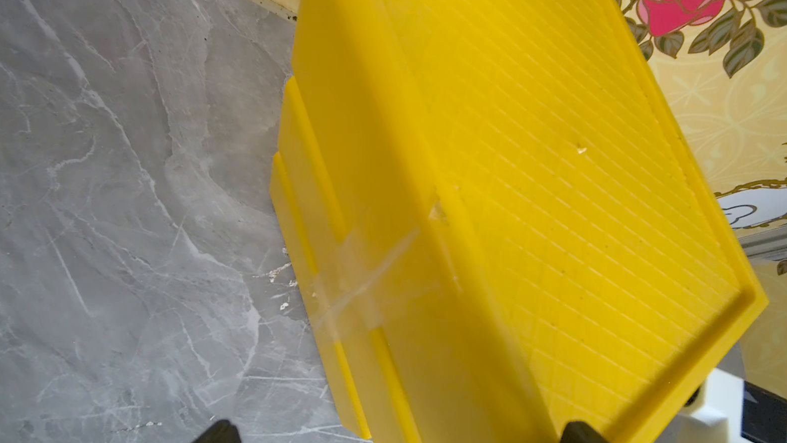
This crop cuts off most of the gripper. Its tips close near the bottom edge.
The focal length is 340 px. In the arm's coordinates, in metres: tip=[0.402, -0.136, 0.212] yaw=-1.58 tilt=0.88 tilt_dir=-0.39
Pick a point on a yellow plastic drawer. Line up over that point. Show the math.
Yellow plastic drawer: pixel (530, 287)
Spot straight below the gripper: (289, 396)
Offset right in the image ≈ 0.046 m
Offset up in the image ≈ 0.043 m
Image right, in the arm's axes = (cos(yaw), sin(yaw)) = (cos(-1.58), sin(-1.58)) = (-0.009, -1.000)
Image up, in the arm's axes = (-sin(yaw), cos(yaw)) = (1.000, -0.009)
Move = offset right × image right + offset up × image up = 0.046 × (-0.009, -1.000) + 0.043 × (1.000, -0.009) = (0.043, -0.046) m
New position = tip + move = (0.402, -0.136) + (0.043, -0.046) = (0.445, -0.182) m
Distance to move = √(0.043² + (-0.046)²) = 0.063 m
Lined up before the move (within 0.02 m)? 0.063 ≥ 0.02, so no
